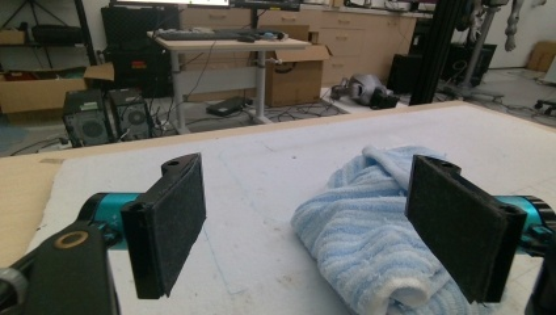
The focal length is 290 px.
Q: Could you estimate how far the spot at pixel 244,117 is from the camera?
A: The depth is 226.7 centimetres.
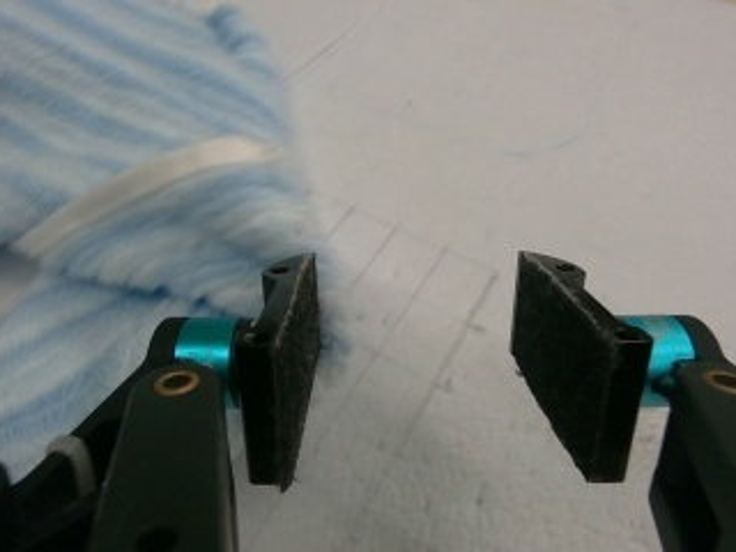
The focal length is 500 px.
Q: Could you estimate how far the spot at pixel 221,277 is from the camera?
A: The depth is 15.3 centimetres.
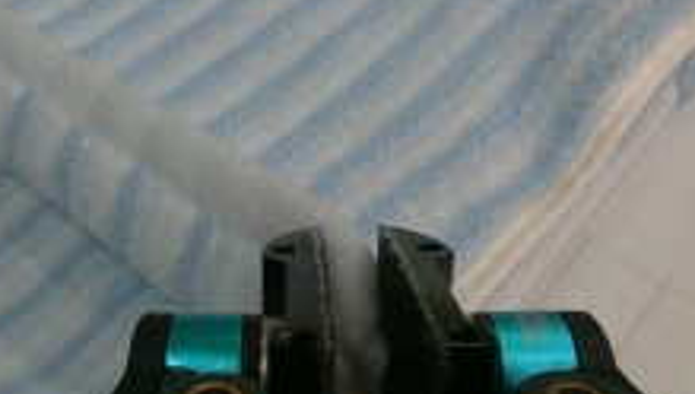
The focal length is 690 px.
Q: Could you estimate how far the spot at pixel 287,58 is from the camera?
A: The depth is 21.5 centimetres.
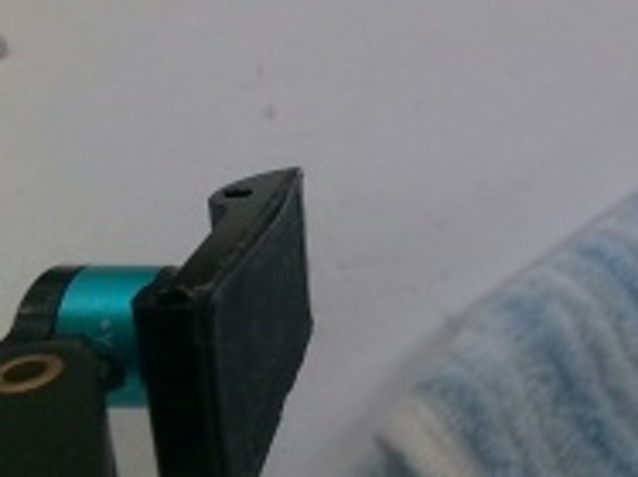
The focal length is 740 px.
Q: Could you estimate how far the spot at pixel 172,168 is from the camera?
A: The depth is 15.3 centimetres.
